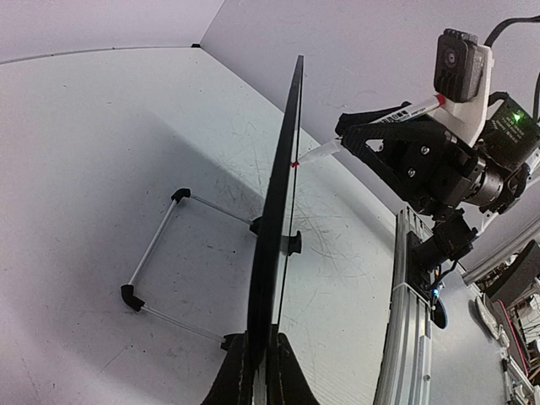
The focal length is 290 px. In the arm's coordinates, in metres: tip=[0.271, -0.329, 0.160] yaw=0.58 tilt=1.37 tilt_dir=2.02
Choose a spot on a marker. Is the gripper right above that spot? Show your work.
Marker: pixel (411, 111)
Spot straight below the gripper: (157, 395)
Error right in the picture: about 0.081 m
Error up in the picture: about 0.150 m
Picture right, in the arm's axes = (cos(yaw), sin(yaw)) = (cos(0.58), sin(0.58)) = (0.836, 0.548)
Picture up, in the arm's axes = (-sin(yaw), cos(yaw)) = (-0.548, 0.836)
Move = error right * picture right + error up * picture up = 0.081 * (0.836, 0.548) + 0.150 * (-0.548, 0.836) = (-0.014, 0.170) m
Target = tip + move = (0.271, -0.329) + (-0.014, 0.170) = (0.257, -0.159) m
Length of the move = sqrt((-0.014)^2 + 0.170^2) = 0.171 m
Lined up (within 0.02 m)? 0.171 >= 0.02, so no
